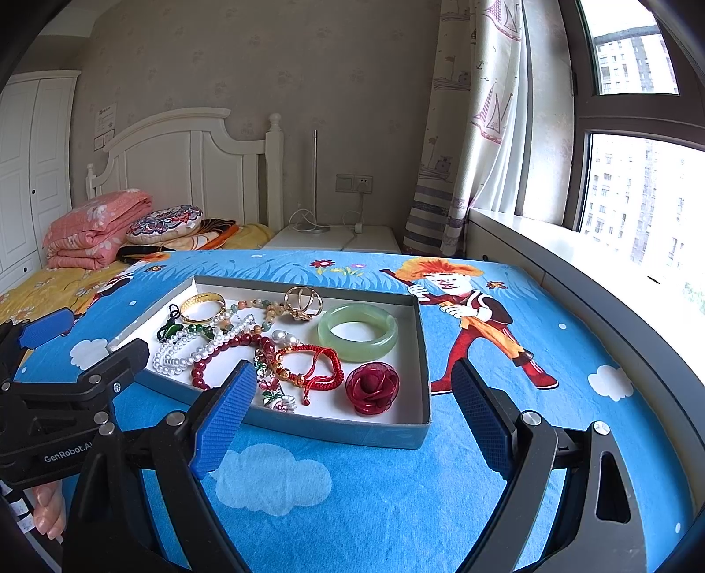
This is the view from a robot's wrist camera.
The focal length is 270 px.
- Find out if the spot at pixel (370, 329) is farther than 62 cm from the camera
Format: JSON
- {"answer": false}
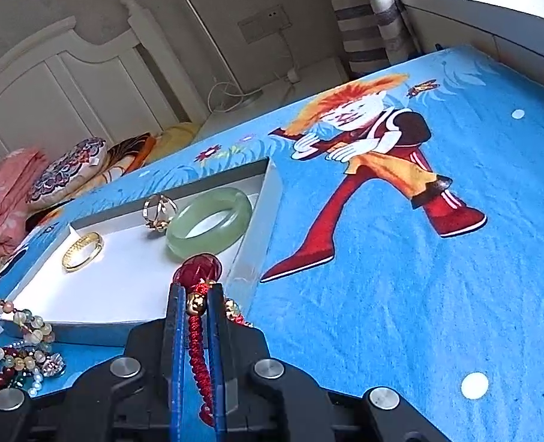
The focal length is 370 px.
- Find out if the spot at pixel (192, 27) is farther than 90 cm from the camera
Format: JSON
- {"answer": true}
